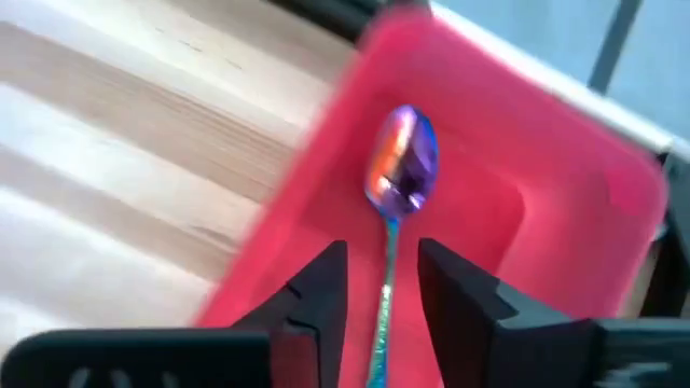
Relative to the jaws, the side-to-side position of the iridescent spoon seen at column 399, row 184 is 11 millimeters to the right.
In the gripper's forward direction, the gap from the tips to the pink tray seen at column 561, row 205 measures 73 millimeters.
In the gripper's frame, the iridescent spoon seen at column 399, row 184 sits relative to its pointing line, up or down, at 4 millimeters up.
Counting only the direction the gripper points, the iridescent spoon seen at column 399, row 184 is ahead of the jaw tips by 55 millimeters.
